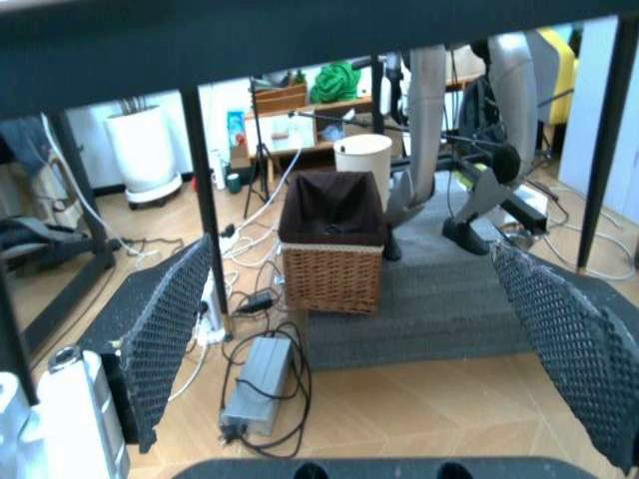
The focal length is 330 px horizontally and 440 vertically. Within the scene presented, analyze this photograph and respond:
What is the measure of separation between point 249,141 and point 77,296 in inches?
50.20

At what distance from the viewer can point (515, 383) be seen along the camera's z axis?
92.1 centimetres

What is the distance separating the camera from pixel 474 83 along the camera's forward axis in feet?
7.093

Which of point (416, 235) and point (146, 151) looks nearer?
point (416, 235)

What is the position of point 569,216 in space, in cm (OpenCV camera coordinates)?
(123.6, -7.9, 156.9)

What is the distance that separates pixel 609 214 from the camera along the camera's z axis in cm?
154.0

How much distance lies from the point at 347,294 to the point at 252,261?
72.9 cm

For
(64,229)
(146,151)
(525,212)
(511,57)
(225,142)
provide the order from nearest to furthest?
(511,57)
(525,212)
(64,229)
(146,151)
(225,142)

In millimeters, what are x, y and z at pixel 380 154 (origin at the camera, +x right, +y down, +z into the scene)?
(263, -259, 1332)

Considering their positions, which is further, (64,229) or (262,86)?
(262,86)

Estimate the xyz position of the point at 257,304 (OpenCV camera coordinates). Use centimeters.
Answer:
(-24.3, 20.3, 131.1)

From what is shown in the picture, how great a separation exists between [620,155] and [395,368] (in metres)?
1.390

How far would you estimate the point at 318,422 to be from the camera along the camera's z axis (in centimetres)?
91.0

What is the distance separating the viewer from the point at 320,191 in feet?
4.292

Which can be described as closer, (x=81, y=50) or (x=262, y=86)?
(x=81, y=50)

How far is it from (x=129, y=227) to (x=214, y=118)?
88.9 cm

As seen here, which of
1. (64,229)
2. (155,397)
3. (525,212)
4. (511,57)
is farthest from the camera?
(64,229)

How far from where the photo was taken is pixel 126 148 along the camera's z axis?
2163 millimetres

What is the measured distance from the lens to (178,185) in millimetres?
2420

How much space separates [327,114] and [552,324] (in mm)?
2285

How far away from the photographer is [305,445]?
2.819ft

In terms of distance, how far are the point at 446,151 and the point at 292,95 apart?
1.062 metres

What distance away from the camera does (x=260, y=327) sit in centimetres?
123.4
